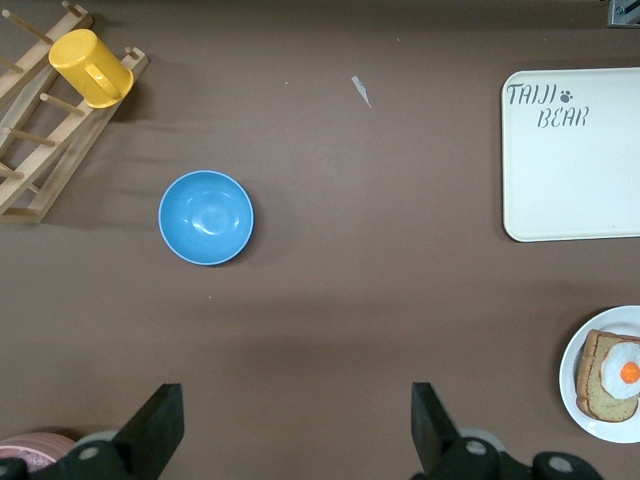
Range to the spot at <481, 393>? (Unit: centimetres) 62.8
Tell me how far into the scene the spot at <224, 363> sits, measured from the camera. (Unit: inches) 24.1
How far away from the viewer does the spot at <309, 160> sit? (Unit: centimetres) 59.9
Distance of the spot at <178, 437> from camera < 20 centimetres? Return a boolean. true
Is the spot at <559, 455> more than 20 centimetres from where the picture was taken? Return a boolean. false
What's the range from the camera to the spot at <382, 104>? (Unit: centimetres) 59.8
